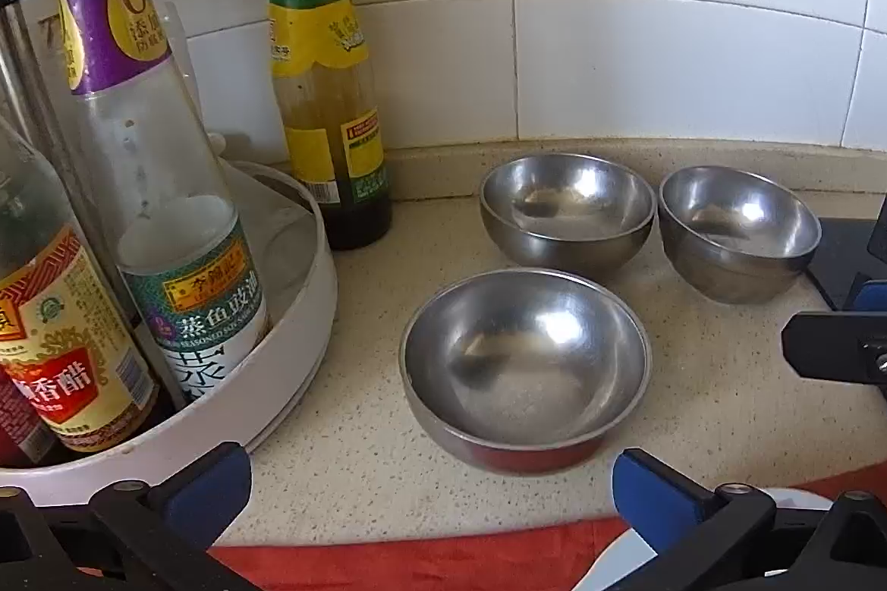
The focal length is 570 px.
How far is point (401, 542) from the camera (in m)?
0.24
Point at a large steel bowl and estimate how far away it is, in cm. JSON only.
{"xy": [519, 365], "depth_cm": 28.2}
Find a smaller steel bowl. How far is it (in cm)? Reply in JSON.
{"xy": [578, 214], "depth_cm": 37.9}
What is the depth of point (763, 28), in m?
0.36
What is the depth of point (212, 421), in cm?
24.9
